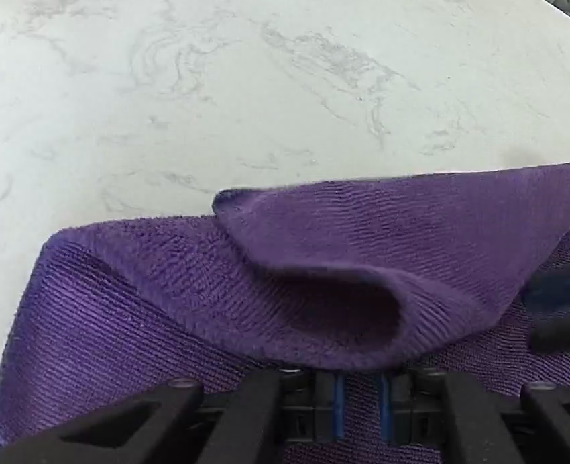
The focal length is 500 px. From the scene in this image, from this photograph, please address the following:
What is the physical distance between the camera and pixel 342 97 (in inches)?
9.81

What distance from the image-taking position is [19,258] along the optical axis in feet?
0.53

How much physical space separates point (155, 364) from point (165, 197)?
72 mm

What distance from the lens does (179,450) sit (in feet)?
0.26

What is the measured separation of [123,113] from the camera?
20.5 cm

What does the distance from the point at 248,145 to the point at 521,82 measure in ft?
0.72

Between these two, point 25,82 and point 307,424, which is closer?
point 307,424

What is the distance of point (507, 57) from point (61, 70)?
0.30 meters

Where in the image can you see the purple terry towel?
(322, 265)

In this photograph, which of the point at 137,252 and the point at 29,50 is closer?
the point at 137,252

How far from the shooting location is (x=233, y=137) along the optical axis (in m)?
0.21

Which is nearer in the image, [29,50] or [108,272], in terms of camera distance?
[108,272]

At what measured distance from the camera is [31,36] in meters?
0.21

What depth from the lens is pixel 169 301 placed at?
0.14m

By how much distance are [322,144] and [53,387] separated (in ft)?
0.51

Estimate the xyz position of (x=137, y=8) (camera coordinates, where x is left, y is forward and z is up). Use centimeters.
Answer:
(8.3, 24.4, 11.9)

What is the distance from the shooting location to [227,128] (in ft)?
0.71

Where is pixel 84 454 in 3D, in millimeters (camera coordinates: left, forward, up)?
(32, 67, -33)
